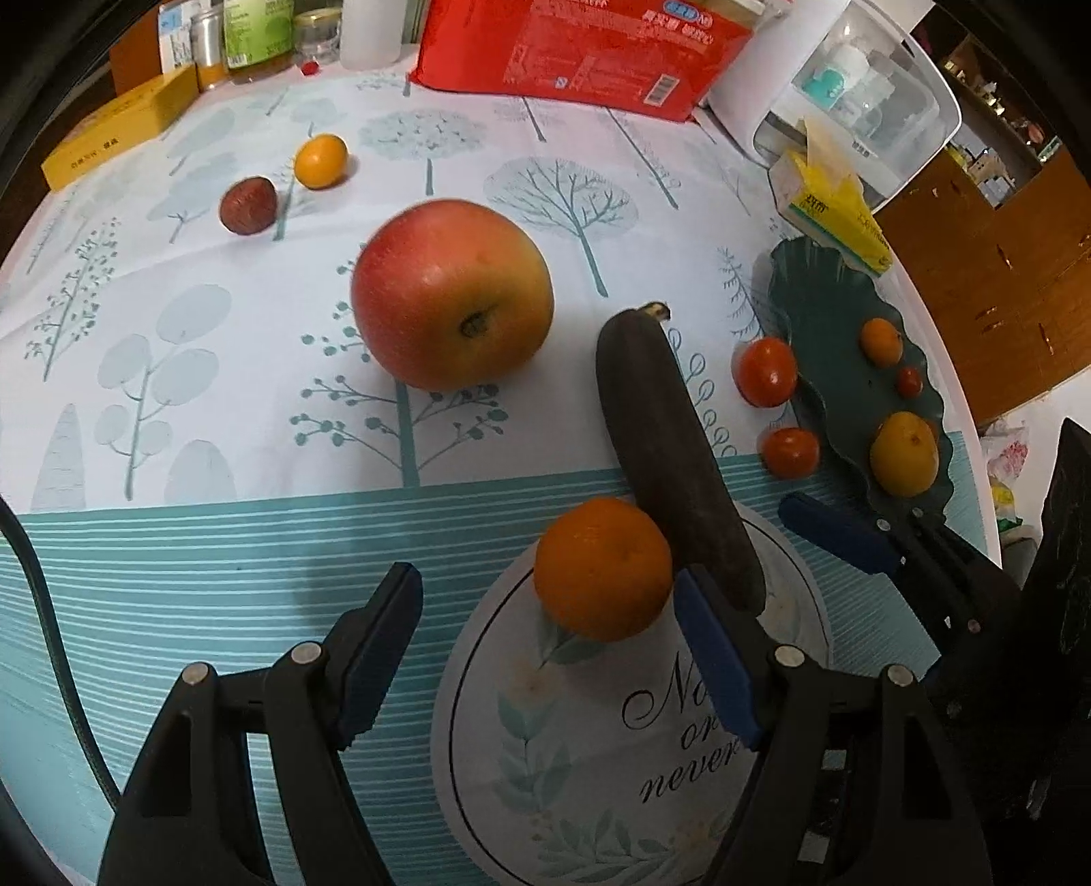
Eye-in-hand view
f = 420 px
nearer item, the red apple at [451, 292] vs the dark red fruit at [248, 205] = The red apple
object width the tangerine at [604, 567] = 4 centimetres
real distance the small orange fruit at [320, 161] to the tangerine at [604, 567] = 24 centimetres
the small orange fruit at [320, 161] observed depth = 16 centimetres
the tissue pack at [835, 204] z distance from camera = 26 centimetres
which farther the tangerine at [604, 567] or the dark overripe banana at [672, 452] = The dark overripe banana
